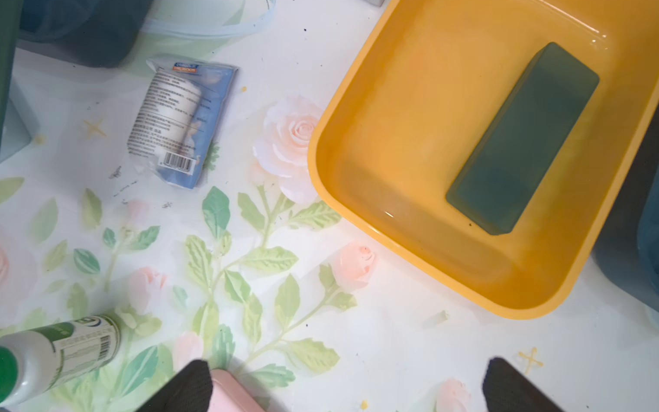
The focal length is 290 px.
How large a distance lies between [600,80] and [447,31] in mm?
177

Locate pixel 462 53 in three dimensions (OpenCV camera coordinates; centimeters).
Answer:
(15.6, -16.5, 32.8)

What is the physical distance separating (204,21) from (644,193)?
1.587 ft

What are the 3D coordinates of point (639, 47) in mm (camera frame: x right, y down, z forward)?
(317, -151, 277)

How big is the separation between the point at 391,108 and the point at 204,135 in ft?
0.689

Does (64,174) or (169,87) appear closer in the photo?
(169,87)

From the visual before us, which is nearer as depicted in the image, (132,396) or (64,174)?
(132,396)

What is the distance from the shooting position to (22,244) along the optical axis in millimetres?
337

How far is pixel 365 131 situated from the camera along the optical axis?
323mm

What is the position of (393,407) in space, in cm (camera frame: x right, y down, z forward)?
(6.5, 18.7, 28.7)

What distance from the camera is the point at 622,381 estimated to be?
0.275 metres

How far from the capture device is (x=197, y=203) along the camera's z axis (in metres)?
0.330

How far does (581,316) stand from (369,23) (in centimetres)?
38.0

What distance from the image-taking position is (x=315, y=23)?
1.151 ft

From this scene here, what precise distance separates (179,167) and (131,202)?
70 millimetres

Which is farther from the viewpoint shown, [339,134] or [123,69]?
[123,69]

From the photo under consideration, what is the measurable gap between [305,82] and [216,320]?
264 millimetres

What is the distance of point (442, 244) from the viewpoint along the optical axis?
11.87 inches

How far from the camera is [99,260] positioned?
329 mm

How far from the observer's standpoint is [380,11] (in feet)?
1.142

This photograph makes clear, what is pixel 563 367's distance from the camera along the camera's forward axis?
0.280 meters
